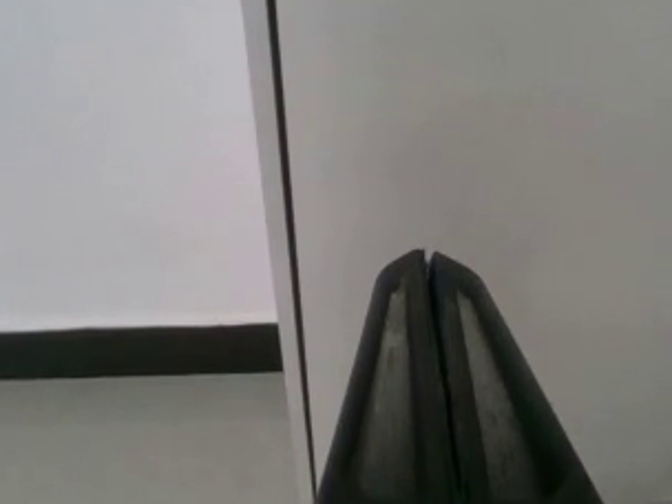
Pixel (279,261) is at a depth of 33.8 cm.
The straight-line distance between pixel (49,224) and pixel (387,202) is 47.4 cm.
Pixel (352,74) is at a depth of 28.2 cm.
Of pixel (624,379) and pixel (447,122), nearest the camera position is pixel (447,122).
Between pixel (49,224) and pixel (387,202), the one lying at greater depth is pixel (49,224).
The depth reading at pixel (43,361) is 79.8 cm.
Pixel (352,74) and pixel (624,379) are 24.8 cm apart.
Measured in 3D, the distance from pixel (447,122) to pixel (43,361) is 64.2 cm.
